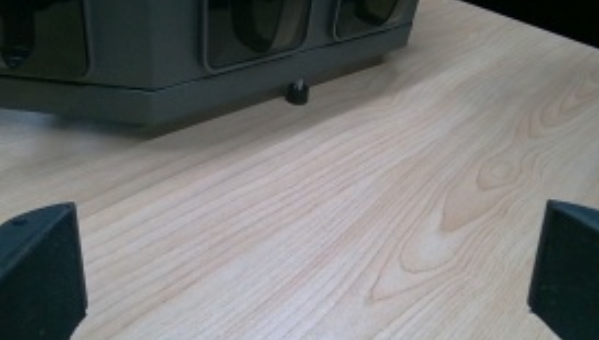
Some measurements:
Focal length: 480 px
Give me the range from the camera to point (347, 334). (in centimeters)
18 centimeters.
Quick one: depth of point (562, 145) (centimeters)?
35 centimeters.
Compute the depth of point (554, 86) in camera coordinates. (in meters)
0.44 meters.
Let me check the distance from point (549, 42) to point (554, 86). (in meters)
0.14 meters.
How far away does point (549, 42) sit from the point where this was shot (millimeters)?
548 millimeters.
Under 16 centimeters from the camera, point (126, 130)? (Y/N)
N.
